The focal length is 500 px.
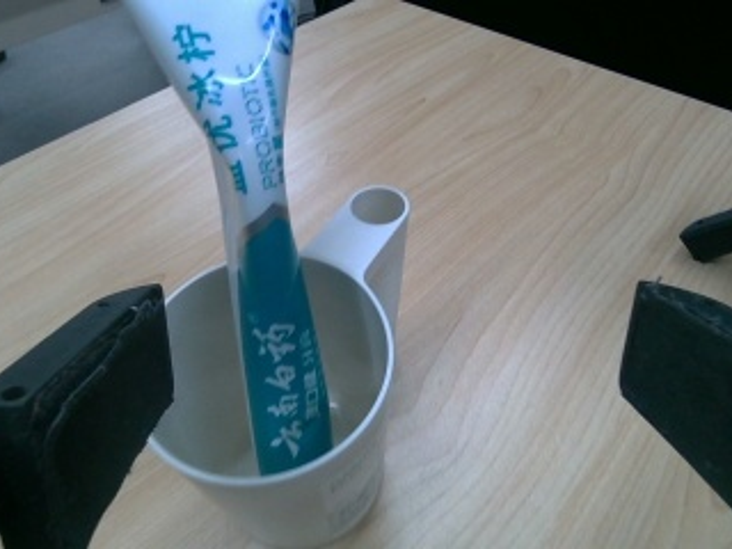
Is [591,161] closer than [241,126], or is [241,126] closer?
[241,126]

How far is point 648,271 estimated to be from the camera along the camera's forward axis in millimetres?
284

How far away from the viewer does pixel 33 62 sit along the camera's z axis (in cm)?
165.4

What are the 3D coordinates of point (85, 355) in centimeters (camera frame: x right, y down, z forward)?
(-3.8, 1.1, 6.6)

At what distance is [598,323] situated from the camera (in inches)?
10.32

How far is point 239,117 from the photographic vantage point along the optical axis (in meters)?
0.111

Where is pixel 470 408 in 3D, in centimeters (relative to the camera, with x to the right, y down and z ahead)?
(4.8, 6.2, 23.4)

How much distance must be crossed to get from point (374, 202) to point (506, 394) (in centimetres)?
11.8

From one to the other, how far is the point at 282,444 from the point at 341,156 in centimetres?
24.9

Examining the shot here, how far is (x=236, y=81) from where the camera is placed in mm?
109

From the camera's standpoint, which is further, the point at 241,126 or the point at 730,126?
the point at 730,126

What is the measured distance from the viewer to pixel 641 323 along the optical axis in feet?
0.290

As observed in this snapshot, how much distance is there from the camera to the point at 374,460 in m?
0.157

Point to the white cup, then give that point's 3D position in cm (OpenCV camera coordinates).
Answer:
(275, 506), at (-2.5, 6.3, 13.4)

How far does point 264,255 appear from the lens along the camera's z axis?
125mm

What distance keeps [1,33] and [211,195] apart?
1.117 m

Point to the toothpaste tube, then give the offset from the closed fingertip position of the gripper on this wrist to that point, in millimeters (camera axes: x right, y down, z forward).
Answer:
(275, 332), offset (-29, 8, 20)

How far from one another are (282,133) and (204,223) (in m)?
0.215

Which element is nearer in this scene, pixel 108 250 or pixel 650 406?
pixel 650 406
